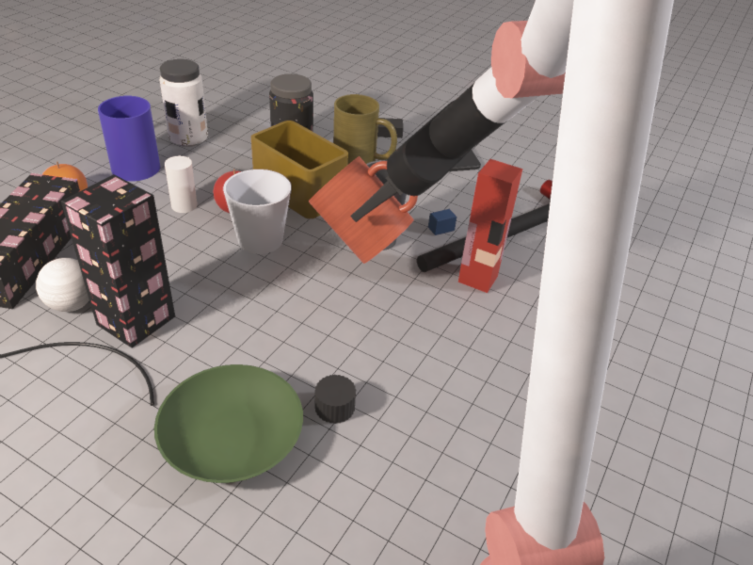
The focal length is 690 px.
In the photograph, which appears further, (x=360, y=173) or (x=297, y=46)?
(x=297, y=46)

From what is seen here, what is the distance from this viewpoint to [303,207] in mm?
1038

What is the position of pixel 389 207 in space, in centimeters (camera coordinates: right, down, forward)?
(1.6, -9.2, 84.3)

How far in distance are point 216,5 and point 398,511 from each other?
1.413 meters

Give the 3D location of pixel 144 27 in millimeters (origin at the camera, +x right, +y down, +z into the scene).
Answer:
(-524, -575, 1556)

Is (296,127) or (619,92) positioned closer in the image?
(619,92)

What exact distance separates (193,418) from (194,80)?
0.609 m

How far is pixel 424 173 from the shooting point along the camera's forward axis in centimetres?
68.9

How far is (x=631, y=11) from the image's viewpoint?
33.5 centimetres

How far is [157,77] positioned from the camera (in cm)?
137.2

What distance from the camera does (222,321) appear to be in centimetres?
87.1

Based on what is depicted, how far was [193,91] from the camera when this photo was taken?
112.0cm

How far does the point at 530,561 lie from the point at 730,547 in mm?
300

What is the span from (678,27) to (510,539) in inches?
65.28

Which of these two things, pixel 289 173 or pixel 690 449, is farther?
pixel 289 173

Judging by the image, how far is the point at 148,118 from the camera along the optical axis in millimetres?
1052

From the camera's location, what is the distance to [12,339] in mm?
826
